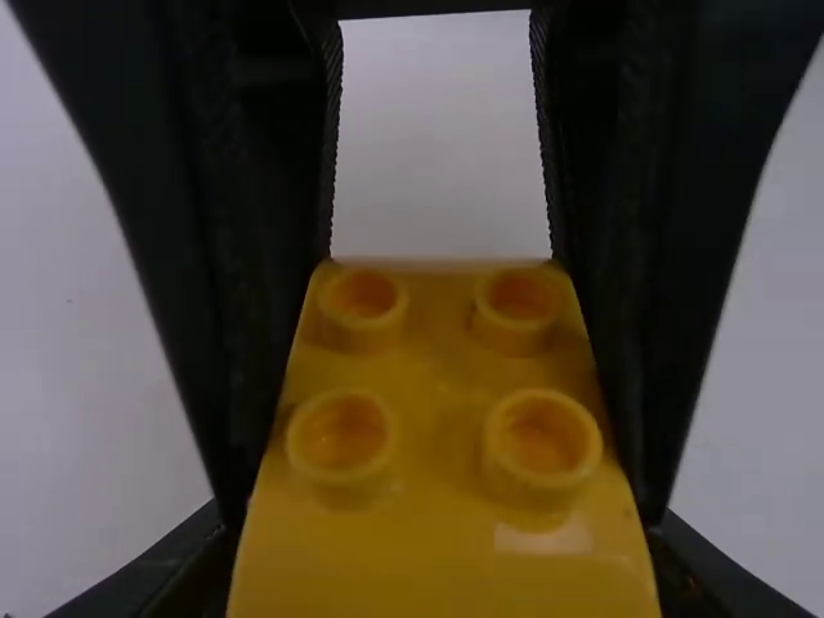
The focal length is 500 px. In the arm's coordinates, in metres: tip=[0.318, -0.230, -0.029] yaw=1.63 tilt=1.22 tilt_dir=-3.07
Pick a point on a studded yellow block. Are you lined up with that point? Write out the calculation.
Studded yellow block: pixel (438, 388)
Spot straight below the gripper: (425, 496)
Error right in the picture ≈ 0.002 m
Error up in the picture ≈ -0.011 m (measured parallel to the ground, though from here the point appears above the landing spot)
Picture right, in the arm's axes = (cos(yaw), sin(yaw)) = (cos(1.63), sin(1.63)) = (-0.059, 0.998)
Picture up, in the arm's axes = (-sin(yaw), cos(yaw)) = (-0.998, -0.059)
Move = error right × picture right + error up × picture up = 0.002 × (-0.059, 0.998) + (-0.011) × (-0.998, -0.059) = (0.011, 0.003) m
Goal = tip + move = (0.318, -0.230) + (0.011, 0.003) = (0.329, -0.227) m
Length of the move = √(0.011² + 0.003²) = 0.011 m
Lined up (within 0.02 m)? 0.011 < 0.02, so yes
